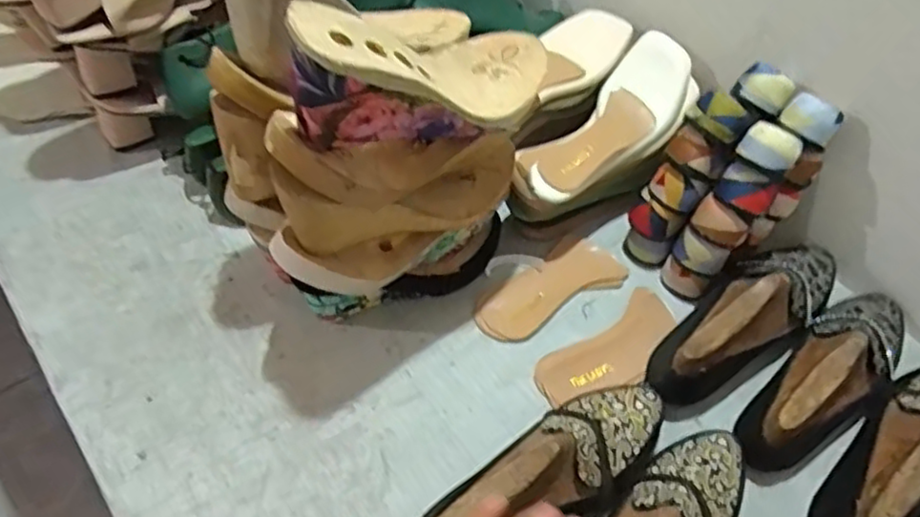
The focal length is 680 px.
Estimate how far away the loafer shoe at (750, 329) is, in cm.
65.3
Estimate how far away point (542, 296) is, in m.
0.70
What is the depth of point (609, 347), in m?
0.66
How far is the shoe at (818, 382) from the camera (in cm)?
62.3
